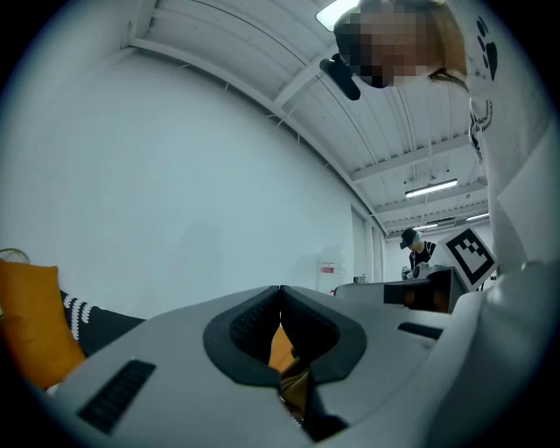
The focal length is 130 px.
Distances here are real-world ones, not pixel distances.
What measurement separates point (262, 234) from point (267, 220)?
0.145 meters

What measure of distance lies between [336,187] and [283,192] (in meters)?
1.453

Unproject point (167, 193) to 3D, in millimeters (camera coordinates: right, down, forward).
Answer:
(-754, -195, 698)

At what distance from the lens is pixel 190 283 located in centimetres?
70.4

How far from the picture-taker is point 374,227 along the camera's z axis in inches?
172.78

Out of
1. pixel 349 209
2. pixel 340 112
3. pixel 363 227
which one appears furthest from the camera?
pixel 363 227

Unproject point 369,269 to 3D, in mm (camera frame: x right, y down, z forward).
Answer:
(2639, 1411, 3463)

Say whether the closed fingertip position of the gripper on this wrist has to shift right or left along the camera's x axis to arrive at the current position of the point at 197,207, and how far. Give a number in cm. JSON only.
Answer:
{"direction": "left", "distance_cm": 59.9}

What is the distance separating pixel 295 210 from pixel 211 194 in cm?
89.6

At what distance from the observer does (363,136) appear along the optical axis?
1716mm

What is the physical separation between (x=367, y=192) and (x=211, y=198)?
366.4 centimetres

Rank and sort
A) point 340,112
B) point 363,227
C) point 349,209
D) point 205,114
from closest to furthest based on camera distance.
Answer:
point 205,114 < point 340,112 < point 349,209 < point 363,227

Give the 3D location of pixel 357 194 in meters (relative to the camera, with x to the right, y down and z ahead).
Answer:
(1.982, -0.762, 3.186)

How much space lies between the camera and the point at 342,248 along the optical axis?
56.66 inches

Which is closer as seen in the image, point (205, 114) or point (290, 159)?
point (205, 114)

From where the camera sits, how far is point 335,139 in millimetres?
1886

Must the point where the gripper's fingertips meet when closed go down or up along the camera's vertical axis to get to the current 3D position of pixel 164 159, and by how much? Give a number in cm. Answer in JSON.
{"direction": "up", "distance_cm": 50.1}

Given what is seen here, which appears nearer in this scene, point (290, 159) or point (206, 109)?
point (206, 109)

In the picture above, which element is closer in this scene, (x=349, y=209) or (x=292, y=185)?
(x=292, y=185)

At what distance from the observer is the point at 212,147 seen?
94.6cm

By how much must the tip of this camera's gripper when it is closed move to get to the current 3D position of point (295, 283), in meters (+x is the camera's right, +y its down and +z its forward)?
(0.125, 0.574, 1.183)

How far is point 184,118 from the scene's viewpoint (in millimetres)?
787

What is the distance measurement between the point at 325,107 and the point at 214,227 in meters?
1.996

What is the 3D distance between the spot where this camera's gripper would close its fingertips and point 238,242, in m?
0.950

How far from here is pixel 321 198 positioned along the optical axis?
1929mm

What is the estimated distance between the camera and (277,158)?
1.448m

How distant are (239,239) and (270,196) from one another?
0.534m
